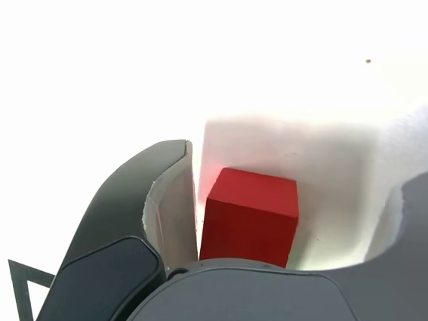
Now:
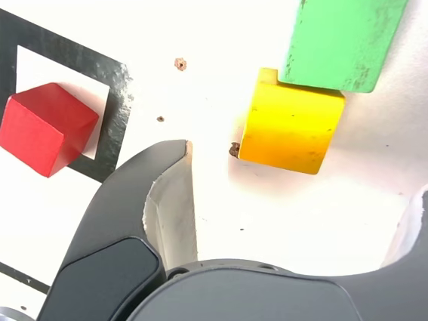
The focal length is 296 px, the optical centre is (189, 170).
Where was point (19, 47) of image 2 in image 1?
[28, 281]
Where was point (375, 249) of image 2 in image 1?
out of view
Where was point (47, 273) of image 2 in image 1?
out of view
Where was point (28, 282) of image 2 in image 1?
out of view
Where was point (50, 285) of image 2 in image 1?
out of view
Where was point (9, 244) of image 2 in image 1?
out of view
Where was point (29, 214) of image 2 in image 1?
out of view
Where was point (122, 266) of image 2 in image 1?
on the gripper
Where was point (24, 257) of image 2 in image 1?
out of view
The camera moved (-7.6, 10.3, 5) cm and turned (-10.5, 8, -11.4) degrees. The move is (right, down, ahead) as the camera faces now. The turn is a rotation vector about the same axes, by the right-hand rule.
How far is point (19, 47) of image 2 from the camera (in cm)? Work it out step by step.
In image 1: (28, 281)
Lens distortion: small
Without the rotation = (28, 281) rotated by (10.5, -8, 11.4) degrees = (-37, 191)
Parallax in y = 191 - 47 = 144 px
Pixels from centre = 191 - 170 = 21 px
Depth = (focal length · move down - pixels from centre · move ahead) / parallax = (296 · 10.3 - 21 · 5) / 144 = (3048.8 - 105) / 144 = 2943.8 / 144 = 20.4 cm
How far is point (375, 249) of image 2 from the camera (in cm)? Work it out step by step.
In image 1: out of view, so can't triangulate
Estimated depth ≈ 20.1 cm
